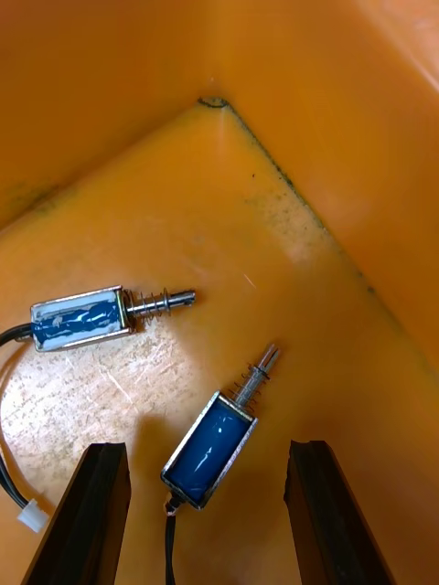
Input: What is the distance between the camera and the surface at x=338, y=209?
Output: ~11.7 cm
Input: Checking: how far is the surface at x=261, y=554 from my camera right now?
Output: ~11.5 cm
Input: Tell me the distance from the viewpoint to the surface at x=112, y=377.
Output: ~12.4 cm
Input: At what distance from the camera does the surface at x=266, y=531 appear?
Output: ~11.6 cm
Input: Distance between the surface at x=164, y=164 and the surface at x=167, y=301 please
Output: ~5.3 cm
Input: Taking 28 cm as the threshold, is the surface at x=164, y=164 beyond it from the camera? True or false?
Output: False
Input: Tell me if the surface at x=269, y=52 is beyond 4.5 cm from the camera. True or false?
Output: True
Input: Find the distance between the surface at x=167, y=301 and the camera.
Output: ~11.9 cm
